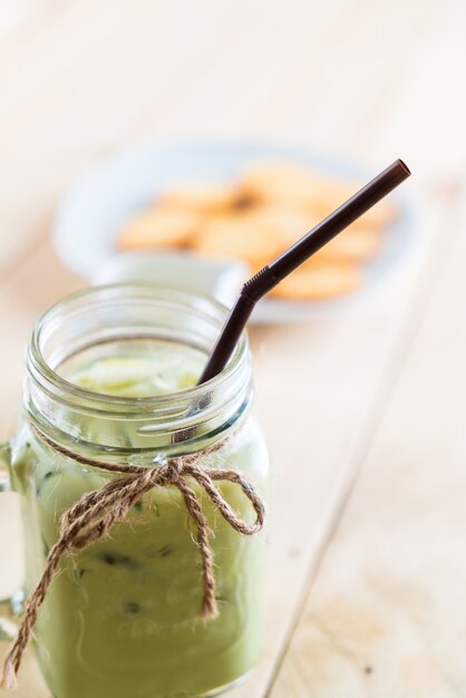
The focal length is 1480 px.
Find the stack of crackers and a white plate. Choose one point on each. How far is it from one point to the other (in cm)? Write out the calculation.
Stack of crackers: pixel (264, 225), depth ~ 70.3 cm
White plate: pixel (197, 163), depth ~ 76.3 cm
Offset in the image plane ~ 5.0 cm
Depth offset = 76.3 - 70.3 = 6.0 cm
Distance = sqrt(offset in the image plane**2 + depth offset**2) = sqrt(5.0**2 + 6.0**2) = 7.8 cm
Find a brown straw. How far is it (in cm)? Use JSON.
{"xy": [295, 260], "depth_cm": 45.6}
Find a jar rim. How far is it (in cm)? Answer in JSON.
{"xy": [143, 296], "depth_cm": 50.5}
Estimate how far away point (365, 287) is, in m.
0.668
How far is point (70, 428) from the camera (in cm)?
46.5
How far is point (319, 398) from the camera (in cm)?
62.7
